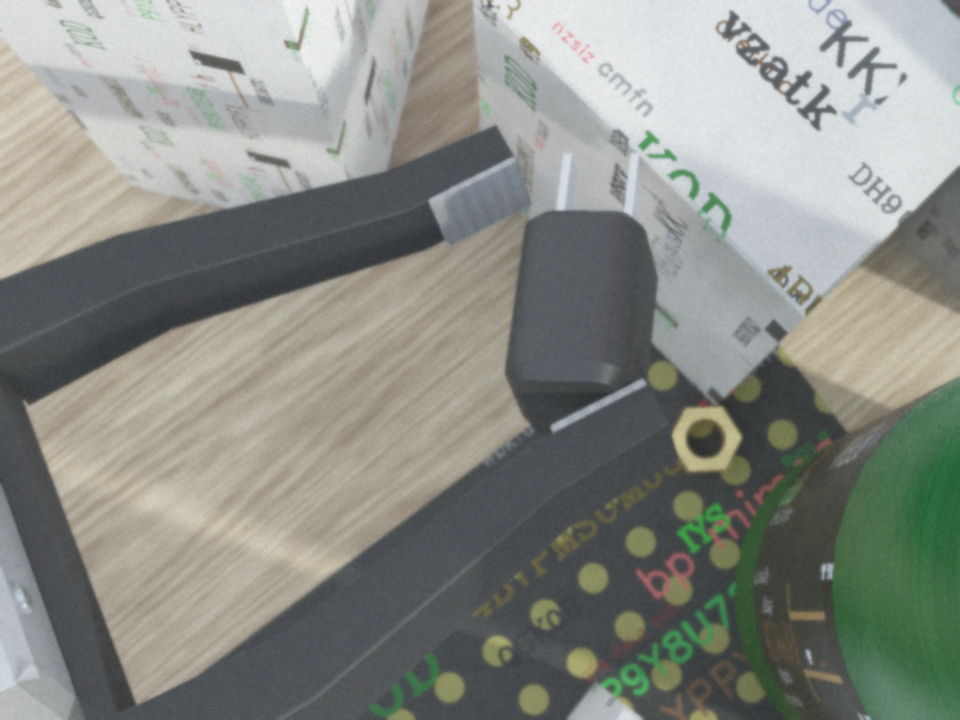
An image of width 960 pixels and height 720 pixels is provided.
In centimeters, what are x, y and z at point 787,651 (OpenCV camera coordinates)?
(6.7, 6.3, 42.6)

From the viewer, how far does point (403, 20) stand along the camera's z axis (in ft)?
1.594

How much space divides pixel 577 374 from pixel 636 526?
0.602 feet

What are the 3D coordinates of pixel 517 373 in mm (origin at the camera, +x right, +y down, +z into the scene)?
(6, 2, 339)

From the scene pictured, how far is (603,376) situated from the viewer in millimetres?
335

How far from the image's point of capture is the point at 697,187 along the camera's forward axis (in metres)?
0.364

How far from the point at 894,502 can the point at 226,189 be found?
23.7 centimetres

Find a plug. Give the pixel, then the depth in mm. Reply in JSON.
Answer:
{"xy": [581, 305], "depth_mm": 340}

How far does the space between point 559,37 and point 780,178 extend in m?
0.049

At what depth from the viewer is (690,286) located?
0.422 meters

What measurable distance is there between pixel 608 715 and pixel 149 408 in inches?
6.90

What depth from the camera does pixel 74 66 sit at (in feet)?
1.312

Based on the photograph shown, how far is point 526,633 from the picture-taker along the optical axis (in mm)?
510

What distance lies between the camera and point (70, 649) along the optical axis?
338 millimetres

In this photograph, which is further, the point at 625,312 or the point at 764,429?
the point at 764,429

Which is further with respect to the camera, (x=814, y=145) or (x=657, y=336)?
(x=657, y=336)

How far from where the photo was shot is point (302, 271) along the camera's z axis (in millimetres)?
375

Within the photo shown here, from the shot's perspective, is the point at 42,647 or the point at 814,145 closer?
the point at 42,647
